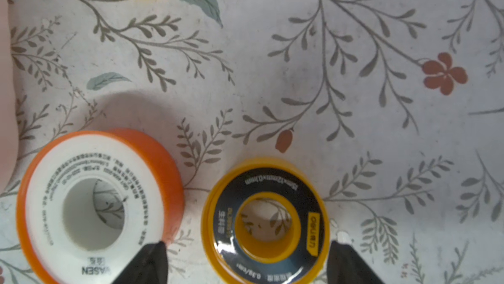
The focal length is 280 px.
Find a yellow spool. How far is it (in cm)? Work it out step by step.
Location: (248, 261)
Edges: (210, 263), (319, 196)
Size in the image = sqrt((319 - 210)**2 + (263 - 196)**2) = 128 px
Physical size ~ 5.7 cm
Distance from the camera = focal length * physical size / size in the image = 280 * 5.7 / 128 = 12.5 cm
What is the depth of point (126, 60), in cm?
15.2
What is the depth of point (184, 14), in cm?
14.9
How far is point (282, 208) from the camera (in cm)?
14.2
